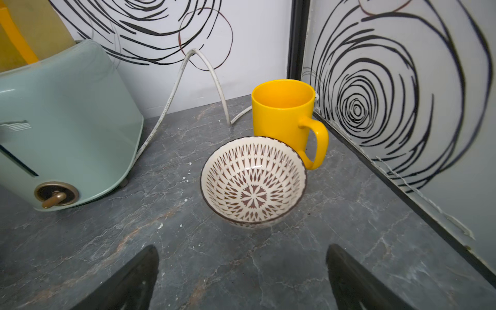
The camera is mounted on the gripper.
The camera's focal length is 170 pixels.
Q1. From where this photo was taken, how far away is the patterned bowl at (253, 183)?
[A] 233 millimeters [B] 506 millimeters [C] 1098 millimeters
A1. [A] 233 millimeters

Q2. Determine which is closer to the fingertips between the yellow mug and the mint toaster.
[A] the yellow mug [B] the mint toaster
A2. [A] the yellow mug

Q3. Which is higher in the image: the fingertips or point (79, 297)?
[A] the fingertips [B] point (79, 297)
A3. [A] the fingertips

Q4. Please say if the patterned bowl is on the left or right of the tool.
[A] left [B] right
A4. [B] right

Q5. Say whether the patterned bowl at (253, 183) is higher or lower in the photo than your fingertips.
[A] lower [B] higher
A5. [B] higher

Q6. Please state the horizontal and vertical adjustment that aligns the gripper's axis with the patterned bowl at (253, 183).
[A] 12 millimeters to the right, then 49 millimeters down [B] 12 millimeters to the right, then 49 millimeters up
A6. [A] 12 millimeters to the right, then 49 millimeters down

